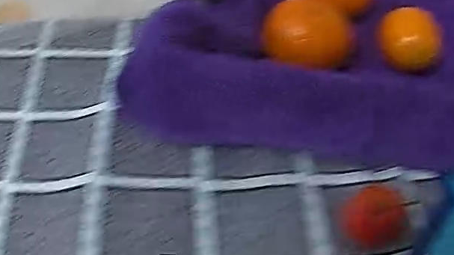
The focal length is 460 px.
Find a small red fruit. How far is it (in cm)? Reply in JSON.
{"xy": [375, 217], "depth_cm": 16.0}
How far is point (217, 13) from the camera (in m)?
0.197
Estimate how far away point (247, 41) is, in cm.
20.7
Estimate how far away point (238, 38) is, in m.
0.203
